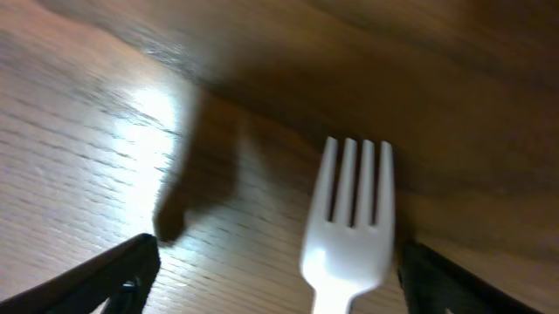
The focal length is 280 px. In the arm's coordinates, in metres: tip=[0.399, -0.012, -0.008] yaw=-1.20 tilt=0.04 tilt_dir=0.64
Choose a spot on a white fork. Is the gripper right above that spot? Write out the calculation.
White fork: at (346, 253)
Going straight down, the gripper lands at: (276, 250)
Error right in the image: about 0.021 m
Error up in the image: about 0.011 m
Image right, in the arm's axes = (cos(yaw), sin(yaw)) = (cos(-1.20), sin(-1.20)) = (0.362, -0.932)
Image up, in the arm's axes = (-sin(yaw), cos(yaw)) = (0.932, 0.362)
Move = error right * image right + error up * image up = 0.021 * (0.362, -0.932) + 0.011 * (0.932, 0.362) = (0.018, -0.016) m
Goal = tip + move = (0.399, -0.012) + (0.018, -0.016) = (0.417, -0.028) m
Distance to move = sqrt(0.018^2 + (-0.016)^2) = 0.024 m
Lined up (within 0.02 m)? 0.024 >= 0.02, so no
